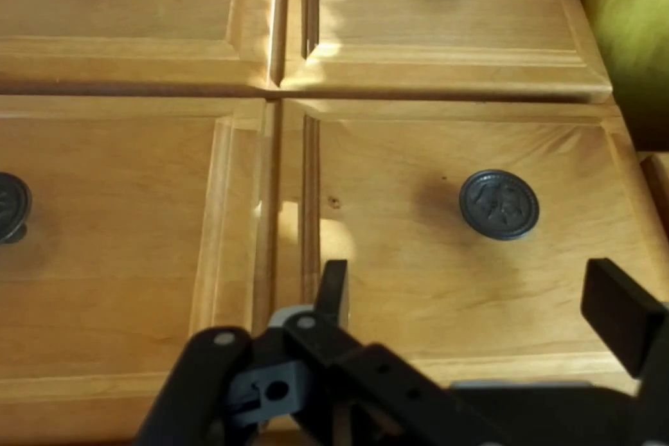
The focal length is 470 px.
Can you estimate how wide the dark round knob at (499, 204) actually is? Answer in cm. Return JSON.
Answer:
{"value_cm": 3.1}
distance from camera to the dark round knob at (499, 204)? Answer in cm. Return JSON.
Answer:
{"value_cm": 18.0}
